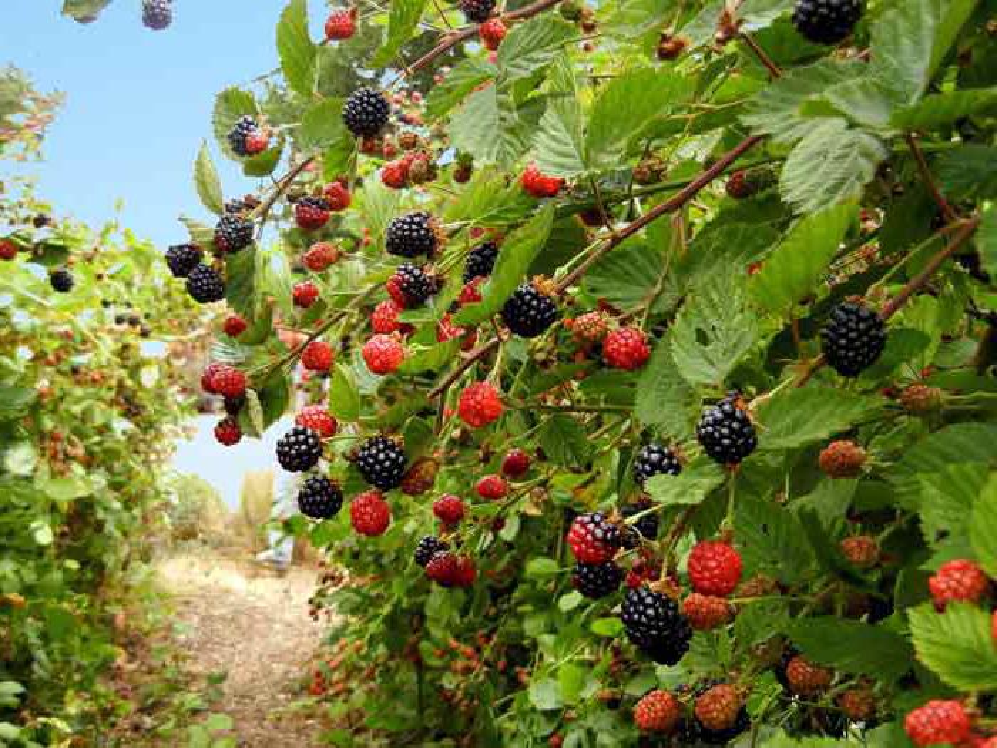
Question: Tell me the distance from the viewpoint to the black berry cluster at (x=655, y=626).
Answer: Roughly 52.5 cm from the viewpoint.

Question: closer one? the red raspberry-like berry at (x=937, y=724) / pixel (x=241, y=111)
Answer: Going with the red raspberry-like berry at (x=937, y=724).

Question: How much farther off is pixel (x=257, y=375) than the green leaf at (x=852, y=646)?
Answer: 15.4 cm farther.

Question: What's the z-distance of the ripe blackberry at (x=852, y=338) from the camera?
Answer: Roughly 49.9 cm.

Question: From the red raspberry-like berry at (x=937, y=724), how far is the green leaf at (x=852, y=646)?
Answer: Somewhere around 11.8 cm.

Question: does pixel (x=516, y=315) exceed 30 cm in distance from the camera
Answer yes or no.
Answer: yes

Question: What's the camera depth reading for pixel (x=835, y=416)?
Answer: Maybe 48.3 cm.

